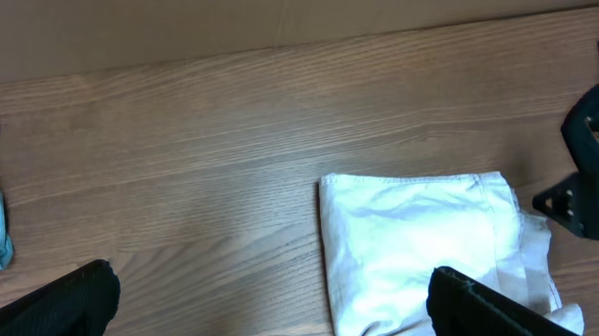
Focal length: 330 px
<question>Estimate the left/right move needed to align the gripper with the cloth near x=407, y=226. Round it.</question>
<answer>right: 18 centimetres</answer>
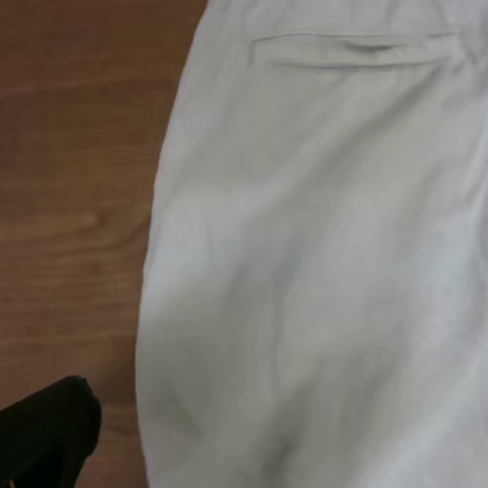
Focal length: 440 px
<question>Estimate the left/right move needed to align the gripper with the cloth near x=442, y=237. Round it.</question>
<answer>right: 9 centimetres</answer>
